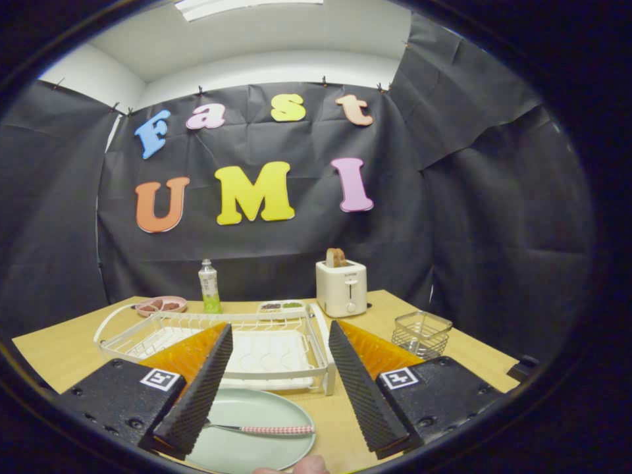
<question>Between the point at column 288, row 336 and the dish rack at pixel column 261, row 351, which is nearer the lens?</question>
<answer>dish rack at pixel column 261, row 351</answer>
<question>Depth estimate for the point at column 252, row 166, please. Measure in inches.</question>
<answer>35.3</answer>
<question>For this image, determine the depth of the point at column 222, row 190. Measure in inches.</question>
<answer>33.8</answer>
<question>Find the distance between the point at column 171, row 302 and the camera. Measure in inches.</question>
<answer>25.8</answer>
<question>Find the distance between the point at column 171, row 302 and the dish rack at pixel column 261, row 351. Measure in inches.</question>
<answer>21.4</answer>
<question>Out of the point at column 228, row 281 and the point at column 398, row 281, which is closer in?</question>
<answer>point at column 228, row 281</answer>
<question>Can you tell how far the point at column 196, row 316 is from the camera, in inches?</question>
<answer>17.3</answer>
